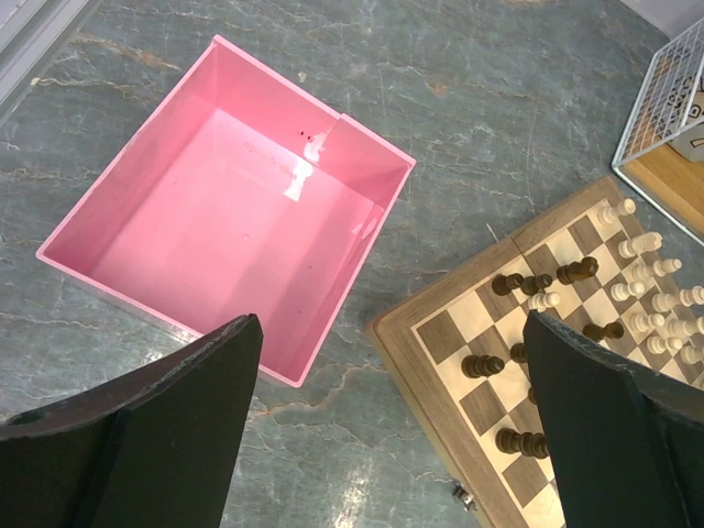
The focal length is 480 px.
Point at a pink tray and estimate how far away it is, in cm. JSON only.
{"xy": [223, 224], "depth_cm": 33.7}
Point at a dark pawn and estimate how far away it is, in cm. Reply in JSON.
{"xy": [479, 365], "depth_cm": 33.4}
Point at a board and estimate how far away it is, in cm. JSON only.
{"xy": [457, 321], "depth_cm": 36.1}
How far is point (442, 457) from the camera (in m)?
0.348
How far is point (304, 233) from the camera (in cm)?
35.7
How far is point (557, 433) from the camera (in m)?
0.120
